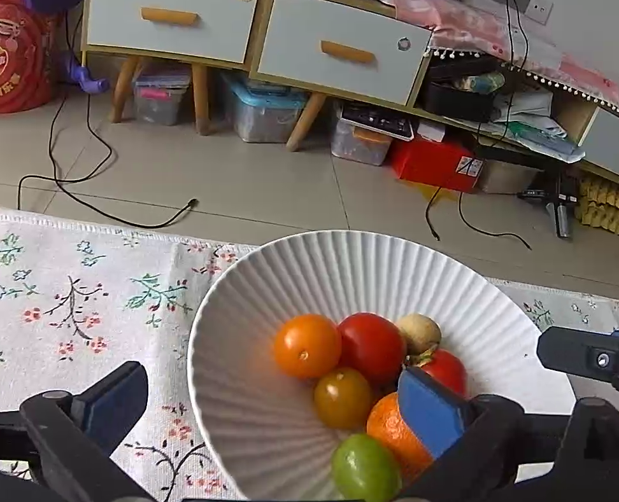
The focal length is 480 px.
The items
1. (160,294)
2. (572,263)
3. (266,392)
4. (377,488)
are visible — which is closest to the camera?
(377,488)

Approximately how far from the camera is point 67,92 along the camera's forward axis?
1.028 meters

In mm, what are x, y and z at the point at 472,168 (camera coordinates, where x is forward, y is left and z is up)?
(1139, -412, 207)

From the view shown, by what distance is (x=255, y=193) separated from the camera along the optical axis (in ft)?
3.080

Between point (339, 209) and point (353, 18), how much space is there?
1.313ft

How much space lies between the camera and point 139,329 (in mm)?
229

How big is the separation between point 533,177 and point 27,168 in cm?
125.6

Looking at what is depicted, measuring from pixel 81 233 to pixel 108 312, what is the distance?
6.9 centimetres

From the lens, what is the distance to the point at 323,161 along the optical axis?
110.1cm

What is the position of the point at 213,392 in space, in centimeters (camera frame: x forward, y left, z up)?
(17.7, 3.7, -5.5)

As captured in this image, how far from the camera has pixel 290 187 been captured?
987 mm

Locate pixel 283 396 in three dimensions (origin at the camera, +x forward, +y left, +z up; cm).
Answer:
(20.6, 1.1, -6.5)

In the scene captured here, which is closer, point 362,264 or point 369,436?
point 369,436

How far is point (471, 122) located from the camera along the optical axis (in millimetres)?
1046

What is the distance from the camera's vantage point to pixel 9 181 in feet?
2.508

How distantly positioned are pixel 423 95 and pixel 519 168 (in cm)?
36.9

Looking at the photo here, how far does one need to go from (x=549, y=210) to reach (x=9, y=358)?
1.306 meters

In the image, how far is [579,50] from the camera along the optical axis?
1185 mm

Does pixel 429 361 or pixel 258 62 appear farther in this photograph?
pixel 258 62

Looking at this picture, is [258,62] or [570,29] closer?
[258,62]

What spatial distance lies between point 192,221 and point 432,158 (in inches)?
23.87

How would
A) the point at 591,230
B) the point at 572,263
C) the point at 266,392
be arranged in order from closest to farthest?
the point at 266,392 < the point at 572,263 < the point at 591,230

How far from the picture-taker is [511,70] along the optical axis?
0.999 metres
